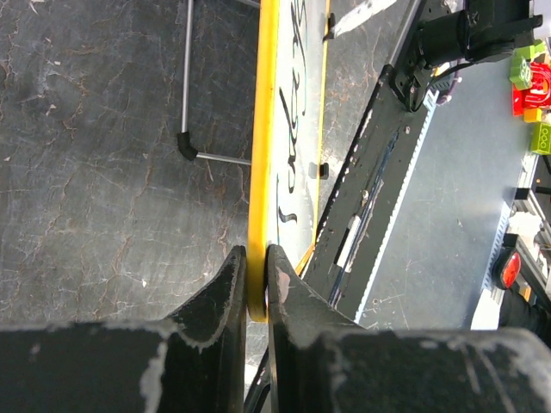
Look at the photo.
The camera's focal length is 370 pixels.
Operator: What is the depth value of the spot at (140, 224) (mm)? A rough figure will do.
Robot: 301 mm
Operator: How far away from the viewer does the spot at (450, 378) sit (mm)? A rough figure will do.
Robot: 32 mm
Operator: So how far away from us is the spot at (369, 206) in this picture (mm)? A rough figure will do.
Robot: 496 mm
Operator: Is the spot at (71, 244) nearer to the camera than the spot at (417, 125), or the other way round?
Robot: the spot at (71, 244)
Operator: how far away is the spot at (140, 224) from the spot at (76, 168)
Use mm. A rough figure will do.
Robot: 65 mm
